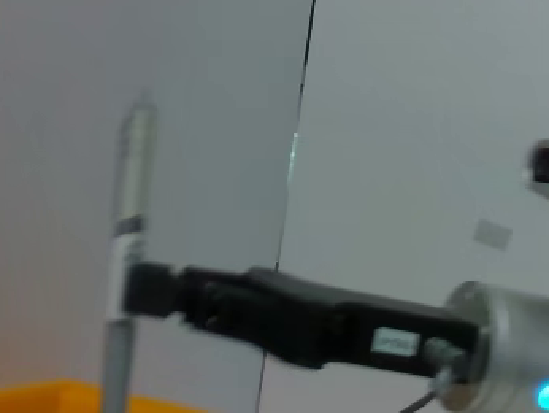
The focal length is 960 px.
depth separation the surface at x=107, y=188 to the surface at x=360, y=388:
19.7 cm
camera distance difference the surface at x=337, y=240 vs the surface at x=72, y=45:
27.0 cm
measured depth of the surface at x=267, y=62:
85.5 cm
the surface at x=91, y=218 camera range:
65.8 cm
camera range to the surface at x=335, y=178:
89.5 cm
